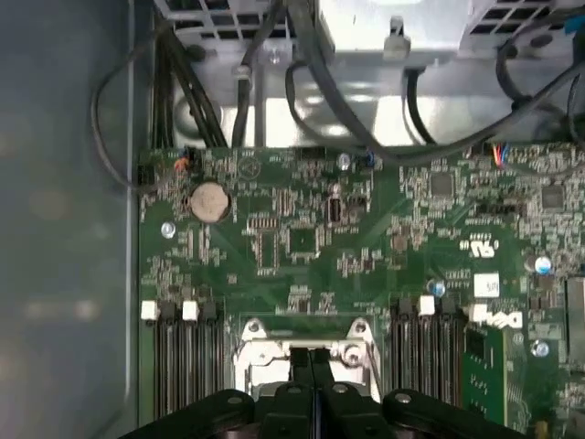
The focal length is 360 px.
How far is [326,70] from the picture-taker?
0.427 feet

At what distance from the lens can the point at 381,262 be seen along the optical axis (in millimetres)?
190

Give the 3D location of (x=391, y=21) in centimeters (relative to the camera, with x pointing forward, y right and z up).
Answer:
(11.3, 3.2, 6.3)

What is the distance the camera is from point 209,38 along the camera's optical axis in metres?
0.201

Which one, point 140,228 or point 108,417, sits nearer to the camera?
point 108,417

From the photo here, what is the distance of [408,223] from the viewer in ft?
0.626

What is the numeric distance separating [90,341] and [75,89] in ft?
0.346

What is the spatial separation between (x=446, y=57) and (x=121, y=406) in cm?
20.9

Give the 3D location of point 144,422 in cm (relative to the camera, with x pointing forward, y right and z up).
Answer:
(19.0, -7.7, -10.5)

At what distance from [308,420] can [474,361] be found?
115 mm

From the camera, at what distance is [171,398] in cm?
19.0

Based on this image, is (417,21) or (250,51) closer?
(417,21)

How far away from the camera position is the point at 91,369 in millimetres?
156

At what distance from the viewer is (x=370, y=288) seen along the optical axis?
19.0cm

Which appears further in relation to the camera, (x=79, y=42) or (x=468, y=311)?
(x=468, y=311)

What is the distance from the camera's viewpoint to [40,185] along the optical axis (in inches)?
4.92

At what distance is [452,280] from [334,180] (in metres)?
0.081
